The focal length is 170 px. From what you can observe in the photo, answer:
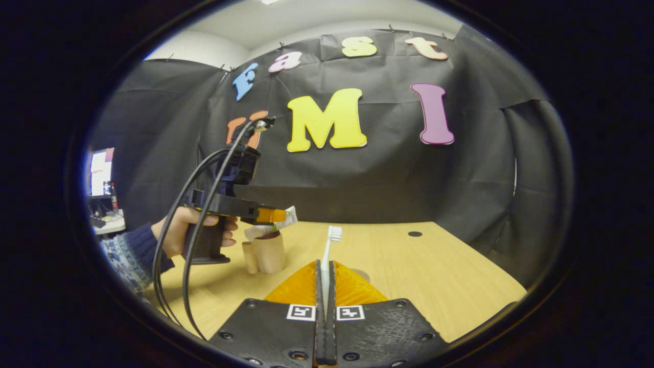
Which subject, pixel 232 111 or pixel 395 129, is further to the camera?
pixel 232 111

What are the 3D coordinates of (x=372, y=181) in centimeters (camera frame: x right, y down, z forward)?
(16.5, -3.8, 63.1)

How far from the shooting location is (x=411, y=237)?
484 mm

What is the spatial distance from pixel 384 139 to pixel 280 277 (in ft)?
1.99

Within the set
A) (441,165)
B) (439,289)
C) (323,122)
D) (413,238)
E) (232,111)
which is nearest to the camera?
(439,289)

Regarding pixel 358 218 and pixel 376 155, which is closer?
pixel 376 155

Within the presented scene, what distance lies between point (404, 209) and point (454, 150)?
14.01 inches

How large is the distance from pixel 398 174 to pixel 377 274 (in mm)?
436

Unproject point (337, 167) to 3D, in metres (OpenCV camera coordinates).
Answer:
(0.029, -0.102, 0.658)

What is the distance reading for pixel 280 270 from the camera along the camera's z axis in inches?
12.19

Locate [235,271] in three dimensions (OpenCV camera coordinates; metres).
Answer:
(-0.215, 0.211, 0.286)

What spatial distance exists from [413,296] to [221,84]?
1.80 m

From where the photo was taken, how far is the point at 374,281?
0.28 m

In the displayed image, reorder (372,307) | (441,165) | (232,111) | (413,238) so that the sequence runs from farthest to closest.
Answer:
(232,111)
(441,165)
(413,238)
(372,307)

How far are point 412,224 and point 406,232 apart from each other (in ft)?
0.34

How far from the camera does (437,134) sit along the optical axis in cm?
49.9

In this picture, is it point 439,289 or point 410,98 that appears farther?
point 410,98

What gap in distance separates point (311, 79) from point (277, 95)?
0.706 ft

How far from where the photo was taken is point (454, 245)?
1.211ft

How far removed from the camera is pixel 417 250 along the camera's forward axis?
0.39 meters

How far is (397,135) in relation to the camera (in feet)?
1.85

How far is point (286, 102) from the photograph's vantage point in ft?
2.36

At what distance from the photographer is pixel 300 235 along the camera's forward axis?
1.788 feet
